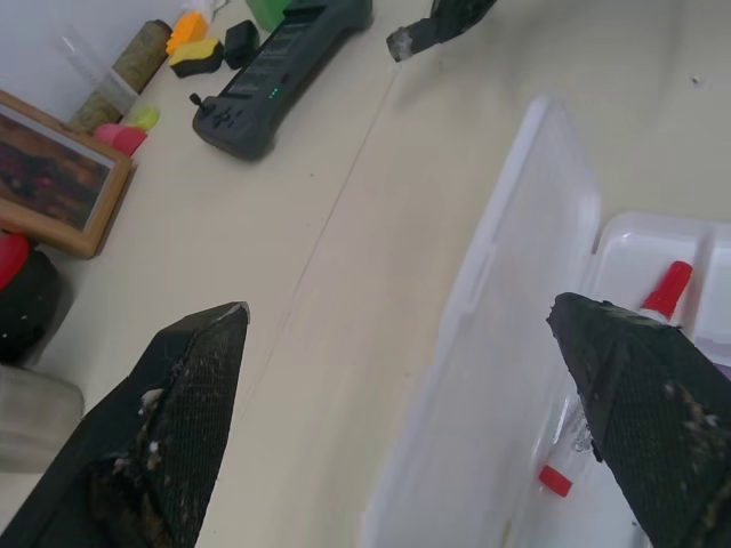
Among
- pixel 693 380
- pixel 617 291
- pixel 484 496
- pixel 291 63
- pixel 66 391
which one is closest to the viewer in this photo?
pixel 693 380

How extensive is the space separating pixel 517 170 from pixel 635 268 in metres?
0.110

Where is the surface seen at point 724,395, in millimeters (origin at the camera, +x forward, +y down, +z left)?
(61, 17, -50)

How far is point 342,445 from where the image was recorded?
0.837 feet

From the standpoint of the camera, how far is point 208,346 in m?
0.078

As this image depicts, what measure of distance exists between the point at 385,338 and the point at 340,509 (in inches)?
3.86

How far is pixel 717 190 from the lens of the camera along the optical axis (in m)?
0.236

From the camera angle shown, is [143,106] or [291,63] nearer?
[291,63]

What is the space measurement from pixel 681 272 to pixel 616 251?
0.033 metres

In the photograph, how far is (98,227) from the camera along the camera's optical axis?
463 millimetres

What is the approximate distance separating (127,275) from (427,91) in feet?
1.049

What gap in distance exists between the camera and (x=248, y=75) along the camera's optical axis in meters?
0.442

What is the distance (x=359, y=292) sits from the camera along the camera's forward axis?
0.301 m

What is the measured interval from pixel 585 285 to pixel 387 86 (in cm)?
25.2

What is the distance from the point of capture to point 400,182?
1.090 ft

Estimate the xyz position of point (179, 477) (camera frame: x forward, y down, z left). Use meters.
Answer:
(0.066, 0.030, 0.027)

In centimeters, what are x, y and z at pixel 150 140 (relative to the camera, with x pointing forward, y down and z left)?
(53.4, -16.2, 25.6)

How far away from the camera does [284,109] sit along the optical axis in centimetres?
44.0

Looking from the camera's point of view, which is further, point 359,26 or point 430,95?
point 359,26

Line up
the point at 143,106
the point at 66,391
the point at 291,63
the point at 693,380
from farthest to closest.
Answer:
the point at 143,106 > the point at 291,63 > the point at 66,391 > the point at 693,380

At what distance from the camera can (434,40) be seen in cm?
30.6

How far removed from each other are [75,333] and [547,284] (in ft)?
1.340

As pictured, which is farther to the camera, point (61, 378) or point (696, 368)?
point (61, 378)
